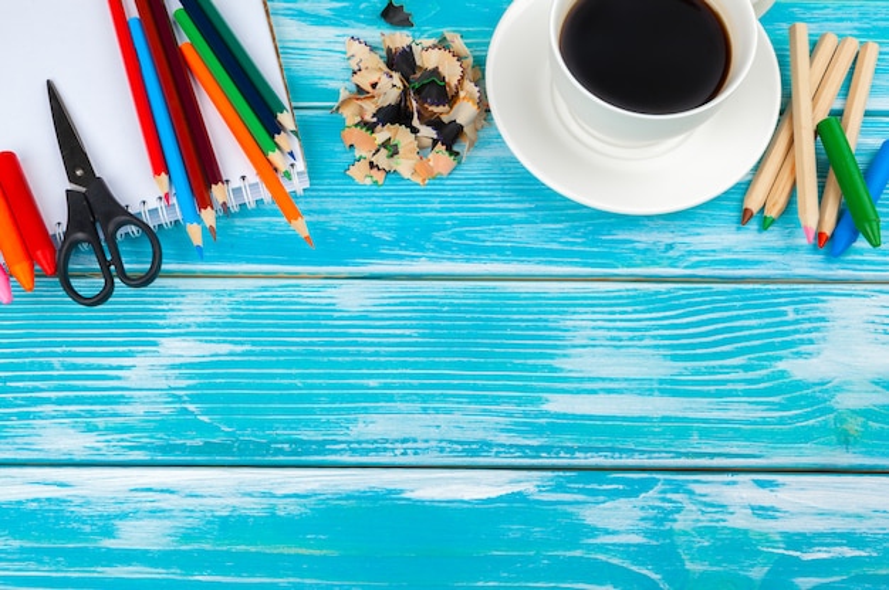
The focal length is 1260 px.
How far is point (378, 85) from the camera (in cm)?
67.9
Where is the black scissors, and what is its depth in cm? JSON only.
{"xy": [93, 214], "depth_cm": 65.7}
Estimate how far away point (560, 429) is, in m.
0.681
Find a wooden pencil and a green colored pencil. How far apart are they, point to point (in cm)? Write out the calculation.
Wooden pencil: pixel (168, 136), depth ~ 65.3 cm
Green colored pencil: pixel (232, 91), depth ~ 65.6 cm
Difference in the image plane ~ 4.0 cm
Depth difference = 65.6 - 65.3 = 0.3 cm
Distance = sqrt(difference in the image plane**2 + depth difference**2) = sqrt(4.0**2 + 0.3**2) = 4.0 cm
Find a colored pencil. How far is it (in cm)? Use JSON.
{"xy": [804, 128], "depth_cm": 66.8}
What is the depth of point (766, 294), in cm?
68.7
